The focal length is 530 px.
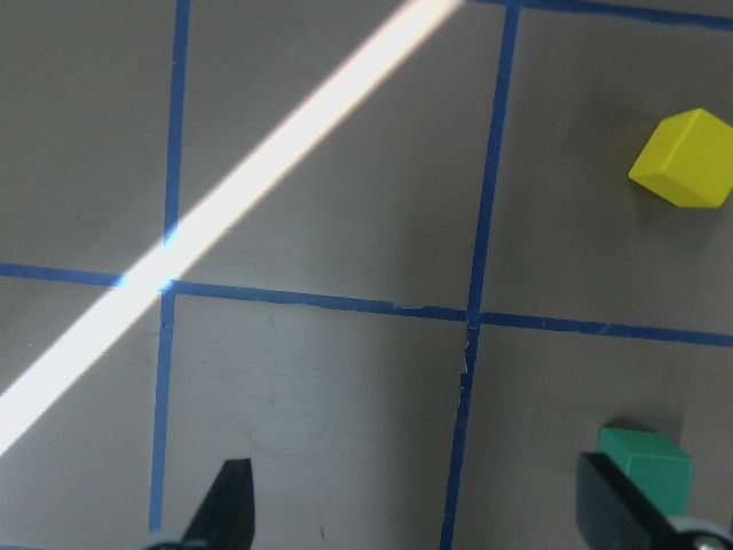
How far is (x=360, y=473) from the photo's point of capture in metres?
0.437

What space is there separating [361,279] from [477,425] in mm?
153

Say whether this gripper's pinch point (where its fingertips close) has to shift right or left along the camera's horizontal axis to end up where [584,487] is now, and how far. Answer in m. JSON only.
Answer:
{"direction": "right", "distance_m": 0.044}

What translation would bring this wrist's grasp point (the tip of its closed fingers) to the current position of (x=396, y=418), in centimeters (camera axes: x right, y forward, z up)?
(1.0, 27.1, -5.8)

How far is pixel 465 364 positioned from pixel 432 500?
0.387 ft

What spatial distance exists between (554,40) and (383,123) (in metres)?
0.141

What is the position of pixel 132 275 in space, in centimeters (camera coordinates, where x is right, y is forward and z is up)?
(-18.6, 41.6, 0.1)

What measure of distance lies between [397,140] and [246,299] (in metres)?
0.170

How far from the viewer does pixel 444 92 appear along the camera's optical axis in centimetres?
39.9

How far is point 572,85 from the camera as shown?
0.398 metres

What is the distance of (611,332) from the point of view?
0.422m

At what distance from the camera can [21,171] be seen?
0.406 metres

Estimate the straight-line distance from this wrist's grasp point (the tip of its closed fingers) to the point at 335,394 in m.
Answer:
0.274

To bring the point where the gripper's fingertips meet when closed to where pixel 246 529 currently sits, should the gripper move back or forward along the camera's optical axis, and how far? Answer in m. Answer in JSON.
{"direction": "back", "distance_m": 0.021}

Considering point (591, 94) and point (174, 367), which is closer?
point (591, 94)

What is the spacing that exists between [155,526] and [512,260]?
1.203ft

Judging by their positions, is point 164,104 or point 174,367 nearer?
point 164,104

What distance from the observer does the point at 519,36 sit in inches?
15.51

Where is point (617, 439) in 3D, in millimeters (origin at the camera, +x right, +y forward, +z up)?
(192, 410, -125)

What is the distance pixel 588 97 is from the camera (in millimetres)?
399

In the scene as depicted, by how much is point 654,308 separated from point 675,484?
13.0 cm

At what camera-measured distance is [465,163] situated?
40.6 centimetres

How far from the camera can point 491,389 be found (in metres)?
0.428

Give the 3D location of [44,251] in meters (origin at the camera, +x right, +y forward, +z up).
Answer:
(-0.254, 0.414, 0.020)
